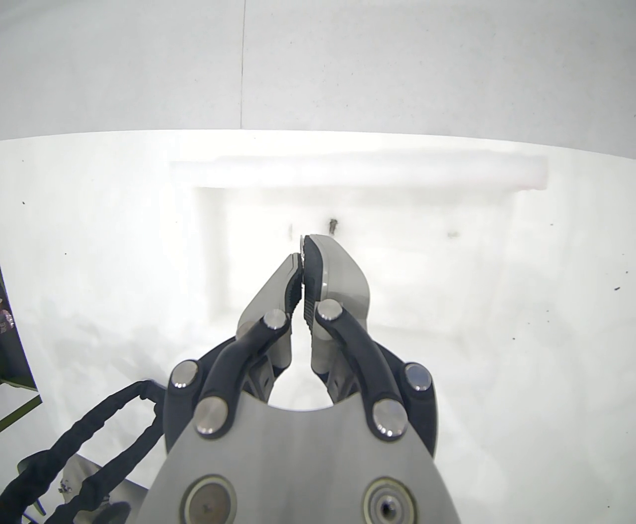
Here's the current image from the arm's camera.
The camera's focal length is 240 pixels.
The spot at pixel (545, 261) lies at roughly 7.0 inches from the camera.
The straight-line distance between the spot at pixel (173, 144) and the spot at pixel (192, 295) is 6.2 inches.
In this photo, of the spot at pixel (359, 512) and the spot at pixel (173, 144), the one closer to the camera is the spot at pixel (359, 512).
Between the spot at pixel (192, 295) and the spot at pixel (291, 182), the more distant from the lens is the spot at pixel (192, 295).
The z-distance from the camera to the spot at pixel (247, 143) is 7.9 inches.
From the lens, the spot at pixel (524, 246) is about 7.0 inches away.
